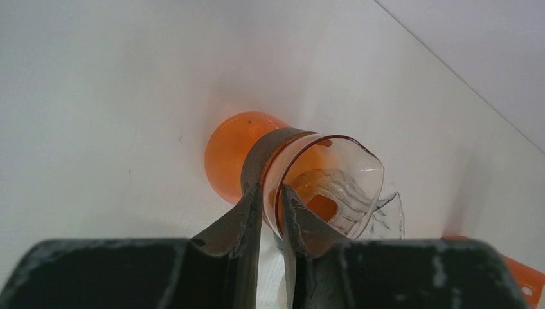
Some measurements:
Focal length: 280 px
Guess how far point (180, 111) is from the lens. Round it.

approx. 23 cm

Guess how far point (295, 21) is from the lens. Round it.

approx. 26 cm

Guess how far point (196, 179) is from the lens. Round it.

approx. 25 cm

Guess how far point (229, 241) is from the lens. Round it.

approx. 7 cm

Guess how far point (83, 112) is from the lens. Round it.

approx. 20 cm

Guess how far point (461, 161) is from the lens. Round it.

approx. 42 cm

